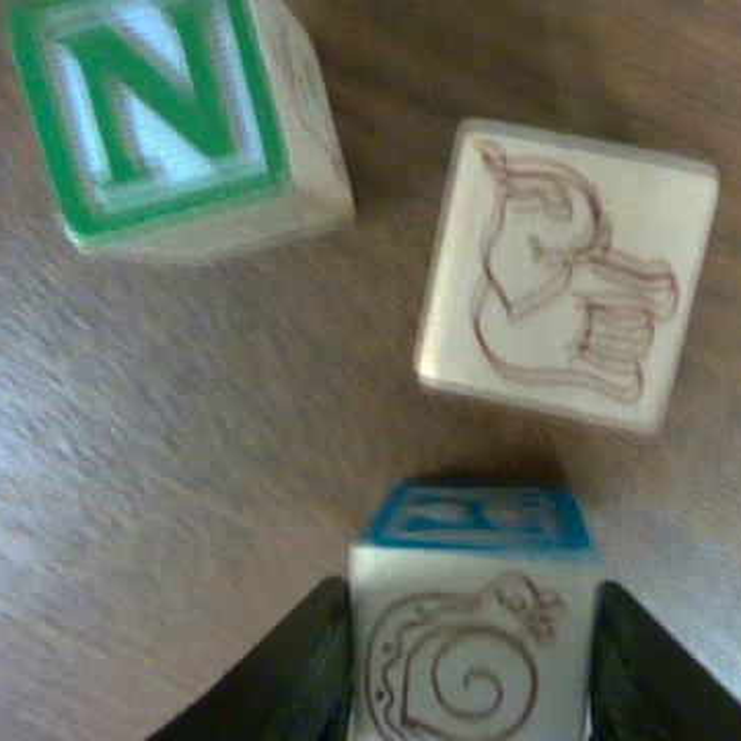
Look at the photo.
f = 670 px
Please state the horizontal and vertical adjustment that aligns the gripper's axis with the cube seen at [577, 215]. Report lengths in centimeters.
1.3 cm right; 5.5 cm up

How far must the end effector move forward until its tips are level with the cube seen at [577, 215] in centimeters?
roughly 0.6 cm

